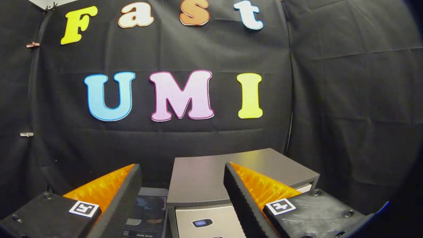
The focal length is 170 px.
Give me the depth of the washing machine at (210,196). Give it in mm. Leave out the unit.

357

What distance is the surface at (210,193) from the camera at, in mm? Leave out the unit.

370

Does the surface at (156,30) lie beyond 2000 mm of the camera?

no

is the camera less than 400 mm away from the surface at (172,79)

no

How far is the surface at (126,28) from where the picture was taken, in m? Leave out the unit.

0.835

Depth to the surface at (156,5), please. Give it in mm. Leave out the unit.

857

